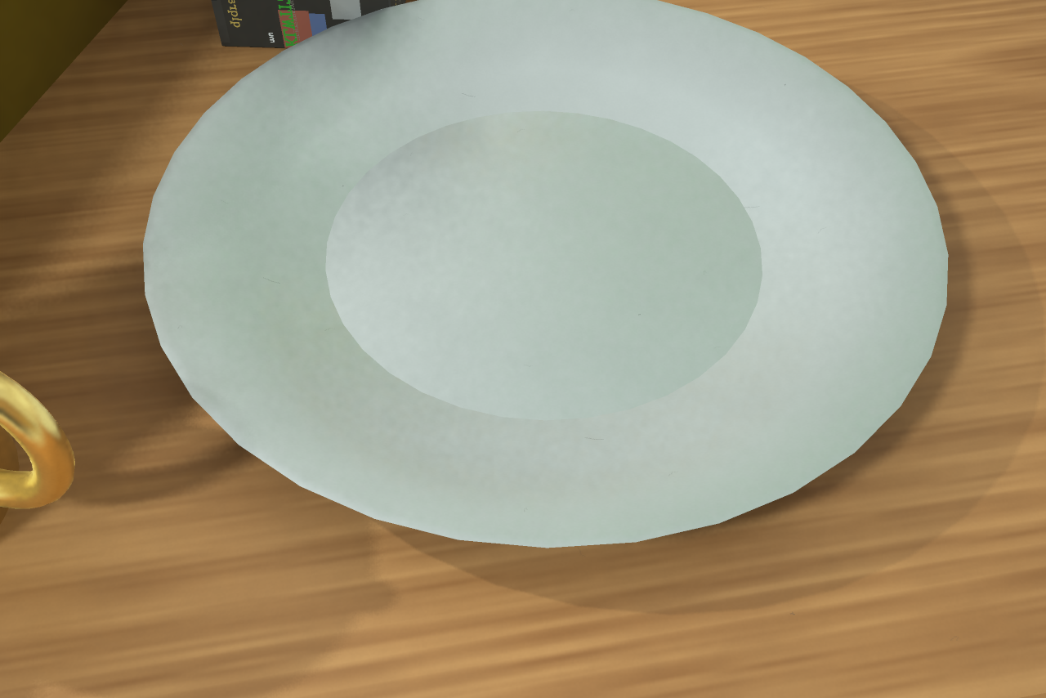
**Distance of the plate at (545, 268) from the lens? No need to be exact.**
Depth: 37 centimeters.

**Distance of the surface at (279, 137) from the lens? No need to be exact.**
Depth: 40 centimeters.

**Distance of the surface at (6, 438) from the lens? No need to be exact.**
Depth: 31 centimeters.

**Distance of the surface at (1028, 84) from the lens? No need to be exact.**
Depth: 45 centimeters.

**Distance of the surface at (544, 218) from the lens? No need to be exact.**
Depth: 38 centimeters.

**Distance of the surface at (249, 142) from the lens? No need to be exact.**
Depth: 39 centimeters.

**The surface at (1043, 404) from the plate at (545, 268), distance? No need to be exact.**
Looks like 17 centimeters.

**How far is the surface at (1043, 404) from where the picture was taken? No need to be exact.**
It's roughly 34 centimeters from the lens.

